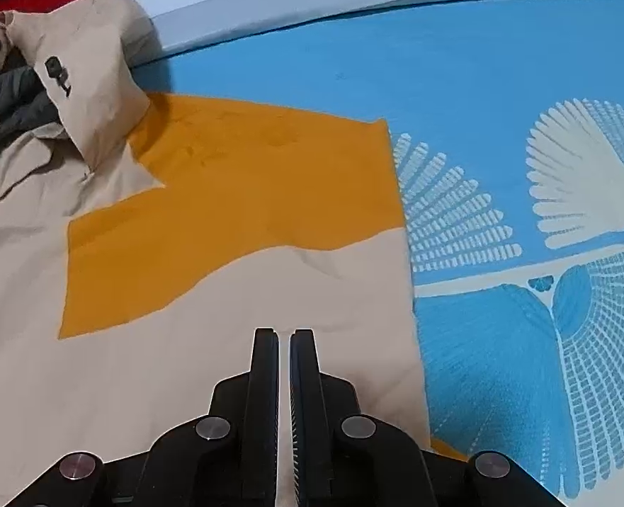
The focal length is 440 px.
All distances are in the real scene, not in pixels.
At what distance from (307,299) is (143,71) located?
0.303 metres

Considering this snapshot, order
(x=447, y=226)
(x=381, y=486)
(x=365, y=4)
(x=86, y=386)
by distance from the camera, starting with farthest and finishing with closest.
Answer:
(x=365, y=4)
(x=447, y=226)
(x=86, y=386)
(x=381, y=486)

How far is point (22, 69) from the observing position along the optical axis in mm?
340

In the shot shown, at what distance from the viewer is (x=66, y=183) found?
32.5 centimetres

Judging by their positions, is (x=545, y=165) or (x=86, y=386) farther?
(x=545, y=165)

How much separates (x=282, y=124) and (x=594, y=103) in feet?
1.024

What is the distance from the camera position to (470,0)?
0.442 meters

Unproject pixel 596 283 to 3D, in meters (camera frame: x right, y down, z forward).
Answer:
(0.205, 0.025, 0.266)

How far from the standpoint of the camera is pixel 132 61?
399 mm

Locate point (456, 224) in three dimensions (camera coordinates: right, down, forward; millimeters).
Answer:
(102, -20, 296)

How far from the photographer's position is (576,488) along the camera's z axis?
20.2cm

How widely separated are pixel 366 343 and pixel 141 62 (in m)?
0.364

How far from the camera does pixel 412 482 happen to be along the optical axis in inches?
2.80

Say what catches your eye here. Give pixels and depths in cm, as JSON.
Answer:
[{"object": "blue fan-patterned bed", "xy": [594, 115], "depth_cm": 34.2}, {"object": "beige-and-orange cotton jacket", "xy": [107, 313], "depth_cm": 27.0}]

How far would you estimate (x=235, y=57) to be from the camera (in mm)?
400

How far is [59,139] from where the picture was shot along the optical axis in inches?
13.18

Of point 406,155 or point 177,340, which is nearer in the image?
point 177,340

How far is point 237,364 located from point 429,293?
128 millimetres
